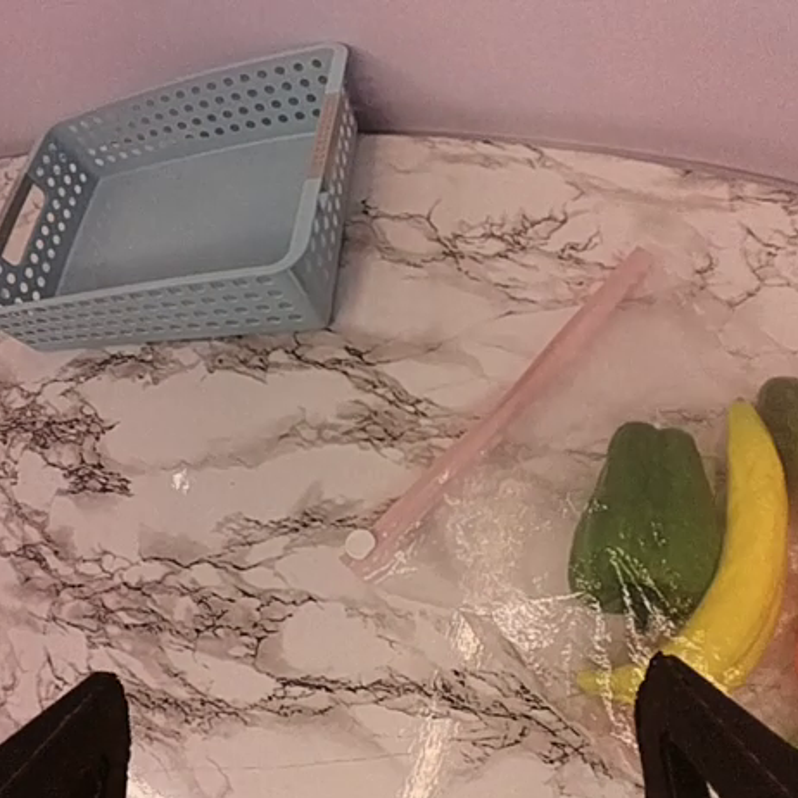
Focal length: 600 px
Q1. Of the two sideways gaps around the yellow banana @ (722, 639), is the gap to the left border the smaller one?
A1. No

Q2. Where would you grab the yellow banana, its left or right side, to pull it out toward the nearest side edge of the image?
A2. Right

